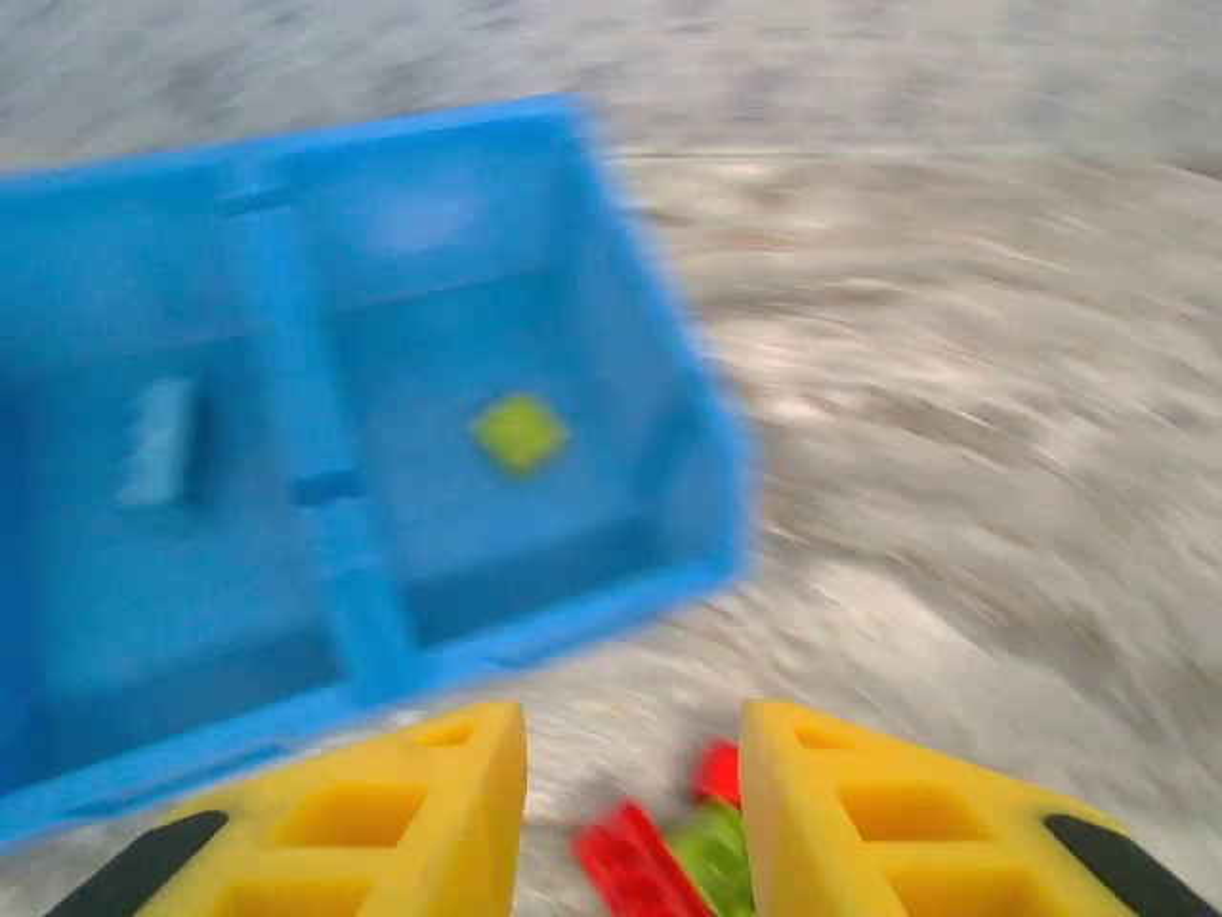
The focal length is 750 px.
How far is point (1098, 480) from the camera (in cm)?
44.3
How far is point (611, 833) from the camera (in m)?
0.303
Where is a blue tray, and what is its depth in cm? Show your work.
Position in the image: (678, 402)
Opposite edges: (299, 134), (382, 707)
Apparent size = √((382 − 299)² + (707 − 134)²) = 579 px
Physical size ≈ 24.2 cm
Depth = focal length × physical size / apparent size = 750 × 24.2 / 579 = 31.3 cm
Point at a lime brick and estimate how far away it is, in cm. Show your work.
Position in the image: (518, 432)
Opposite edges: (493, 405), (547, 459)
Apparent size = √((547 − 493)² + (459 − 405)²) = 76 px
Physical size ≈ 3.9 cm
Depth = focal length × physical size / apparent size = 750 × 3.9 / 76 = 38.5 cm
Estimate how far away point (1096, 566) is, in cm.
41.6
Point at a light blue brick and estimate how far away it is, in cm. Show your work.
Position in the image: (157, 440)
Opposite edges: (132, 437), (190, 449)
Apparent size = √((190 − 132)² + (449 − 437)²) = 59 px
Physical size ≈ 2.6 cm
Depth = focal length × physical size / apparent size = 750 × 2.6 / 59 = 33.1 cm
